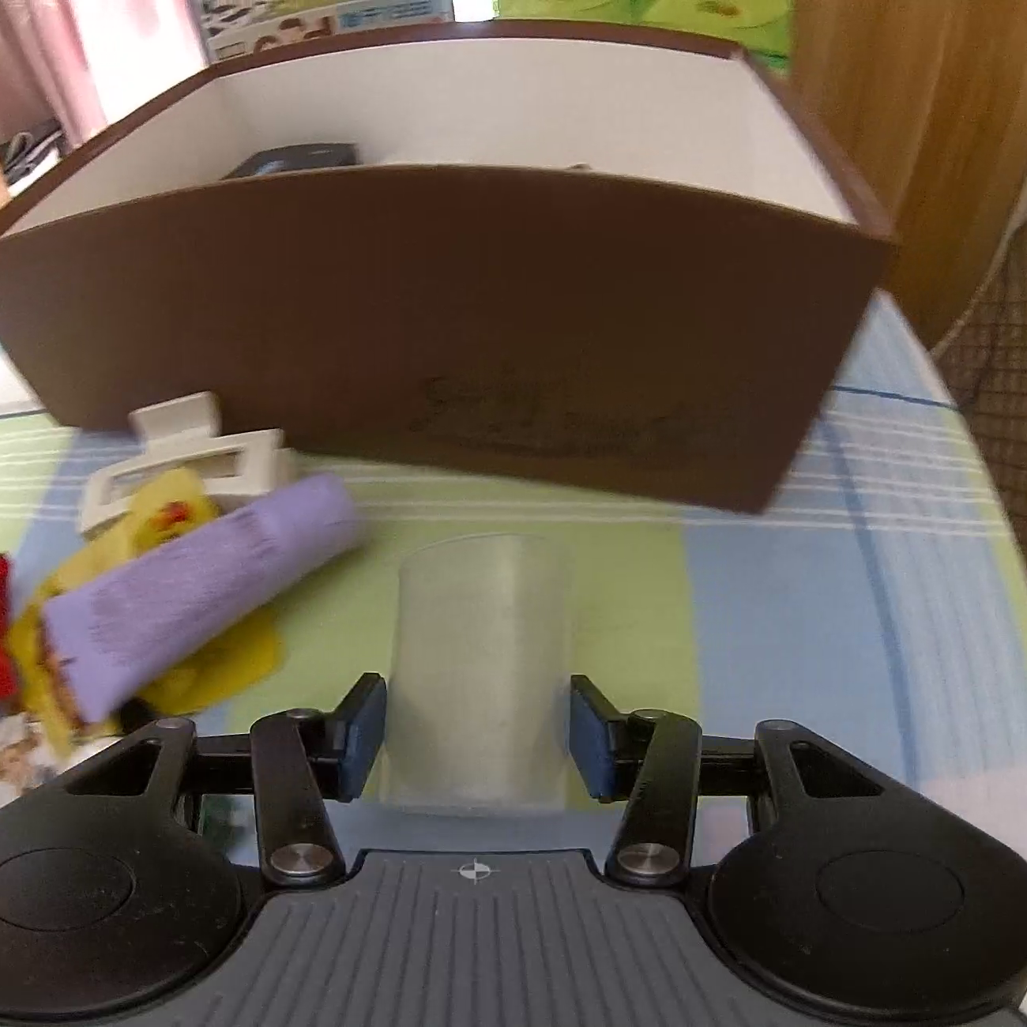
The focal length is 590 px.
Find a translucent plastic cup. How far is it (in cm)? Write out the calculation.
Location: (477, 690)
Edge pixels: (471, 813), (491, 535)
Size in the image = sqrt((491 - 471)^2 + (813 - 535)^2) = 279 px
True size ≈ 6.1 cm
Distance from the camera = focal length * true size / size in the image = 590 * 6.1 / 279 = 12.9 cm
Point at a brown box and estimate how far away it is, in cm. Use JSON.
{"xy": [596, 261], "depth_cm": 13.0}
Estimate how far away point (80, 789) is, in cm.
6.5
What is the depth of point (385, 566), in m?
0.205
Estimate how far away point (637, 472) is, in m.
0.198
